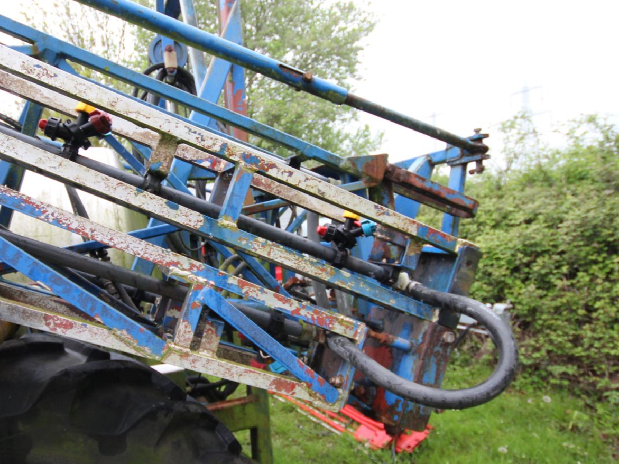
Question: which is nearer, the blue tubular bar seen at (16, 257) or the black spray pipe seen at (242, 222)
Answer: The blue tubular bar.

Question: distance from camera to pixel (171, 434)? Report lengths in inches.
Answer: 43.8 inches.

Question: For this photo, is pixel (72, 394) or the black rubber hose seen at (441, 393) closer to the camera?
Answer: Pixel (72, 394).

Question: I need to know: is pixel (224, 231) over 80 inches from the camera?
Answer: No.

